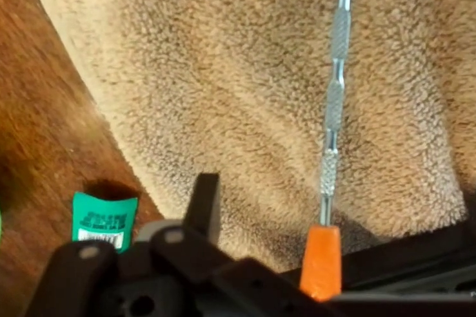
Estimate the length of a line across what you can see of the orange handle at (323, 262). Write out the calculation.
True size ≈ 1.5 cm
Edge pixels: (302, 262), (340, 262)
Size in pixels = 340 − 302 = 38 px
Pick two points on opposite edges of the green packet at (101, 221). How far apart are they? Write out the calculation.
True size ≈ 3.0 cm
Edge pixels: (72, 219), (133, 225)
Size in pixels = √((133 − 72)² + (225 − 219)²) = 61 px
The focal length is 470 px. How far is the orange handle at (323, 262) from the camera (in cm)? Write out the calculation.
Distance = focal length × true size / size in pixels = 470 × 1.5 / 38 = 18.6 cm
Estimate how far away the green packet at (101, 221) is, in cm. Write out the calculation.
Distance = focal length × true size / size in pixels = 470 × 3.0 / 61 = 23.1 cm
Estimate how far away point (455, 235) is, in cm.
21.8
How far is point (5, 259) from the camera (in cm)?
27.1
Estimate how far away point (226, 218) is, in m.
0.236
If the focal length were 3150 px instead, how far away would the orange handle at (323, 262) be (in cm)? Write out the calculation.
Distance = focal length × true size / size in pixels = 3150 × 1.5 / 38 = 124.3 cm
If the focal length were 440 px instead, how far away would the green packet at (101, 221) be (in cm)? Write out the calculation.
Distance = focal length × true size / size in pixels = 440 × 3.0 / 61 = 21.6 cm
